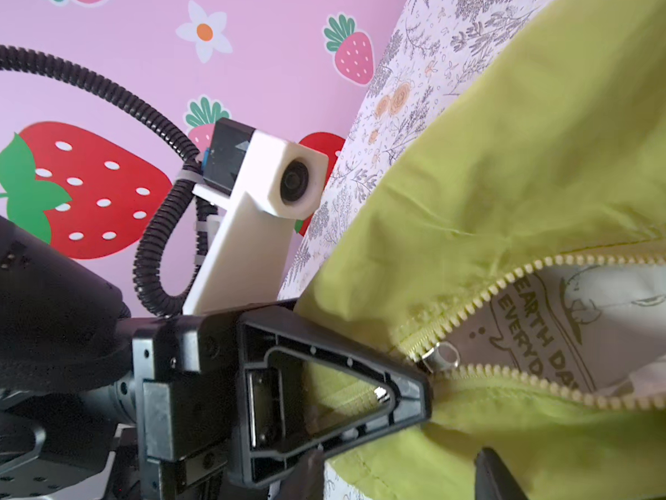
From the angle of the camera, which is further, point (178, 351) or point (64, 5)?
point (64, 5)

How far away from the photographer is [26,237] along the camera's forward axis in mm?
187

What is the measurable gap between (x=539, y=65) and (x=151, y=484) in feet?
0.655

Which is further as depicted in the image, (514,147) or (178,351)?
(178,351)

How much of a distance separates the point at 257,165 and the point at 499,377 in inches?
5.01

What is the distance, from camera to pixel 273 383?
158 mm

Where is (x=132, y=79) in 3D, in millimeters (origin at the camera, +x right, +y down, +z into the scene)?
(-245, -201, 531)

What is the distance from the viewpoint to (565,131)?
4.79 inches

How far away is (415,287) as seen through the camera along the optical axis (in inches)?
5.72

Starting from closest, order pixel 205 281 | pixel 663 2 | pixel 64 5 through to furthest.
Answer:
pixel 663 2, pixel 205 281, pixel 64 5

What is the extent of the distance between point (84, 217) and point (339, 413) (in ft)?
1.795

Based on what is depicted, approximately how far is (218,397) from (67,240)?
529 millimetres

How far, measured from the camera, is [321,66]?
578mm

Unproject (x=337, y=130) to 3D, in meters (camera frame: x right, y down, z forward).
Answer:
(0.013, -0.181, 0.616)

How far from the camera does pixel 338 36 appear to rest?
568 mm

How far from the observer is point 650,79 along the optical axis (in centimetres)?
11.2

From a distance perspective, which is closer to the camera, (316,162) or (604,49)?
(604,49)

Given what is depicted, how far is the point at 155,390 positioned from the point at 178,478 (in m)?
0.034

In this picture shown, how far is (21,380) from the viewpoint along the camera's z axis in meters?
0.179

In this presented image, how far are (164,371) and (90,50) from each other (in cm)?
50.2

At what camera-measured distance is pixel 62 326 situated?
18.7 cm

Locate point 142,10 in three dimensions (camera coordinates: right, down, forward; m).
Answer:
(-0.222, -0.271, 0.509)

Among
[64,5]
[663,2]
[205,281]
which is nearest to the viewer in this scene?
[663,2]
